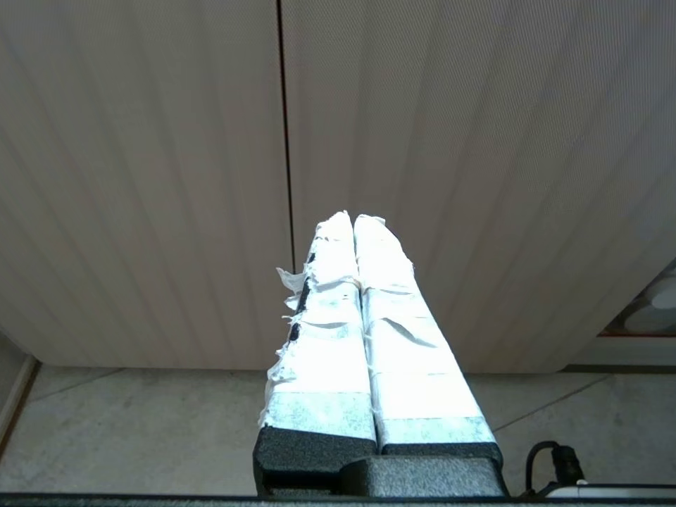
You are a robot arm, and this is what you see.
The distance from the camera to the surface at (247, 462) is 689 millimetres.
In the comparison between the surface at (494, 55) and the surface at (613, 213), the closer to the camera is the surface at (494, 55).
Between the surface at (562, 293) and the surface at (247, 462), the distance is 507 millimetres.
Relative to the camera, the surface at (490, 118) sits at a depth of 361 millimetres.
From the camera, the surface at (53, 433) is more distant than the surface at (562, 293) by 133 millimetres.
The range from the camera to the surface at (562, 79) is 336 millimetres.
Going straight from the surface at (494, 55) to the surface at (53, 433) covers 793 millimetres.
